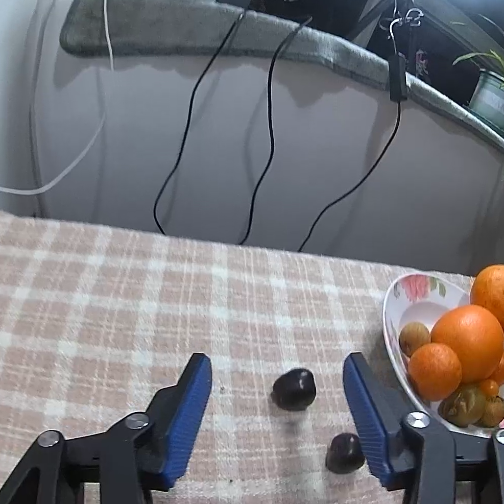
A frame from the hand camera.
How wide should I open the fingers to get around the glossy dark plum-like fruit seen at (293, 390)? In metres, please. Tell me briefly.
0.026 m wide.
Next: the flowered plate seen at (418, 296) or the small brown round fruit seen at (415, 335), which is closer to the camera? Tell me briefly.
It looks like the small brown round fruit is nearer.
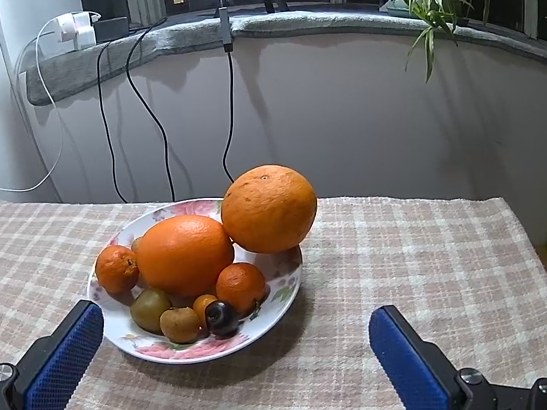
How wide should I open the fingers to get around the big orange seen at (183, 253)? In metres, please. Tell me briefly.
0.074 m wide.
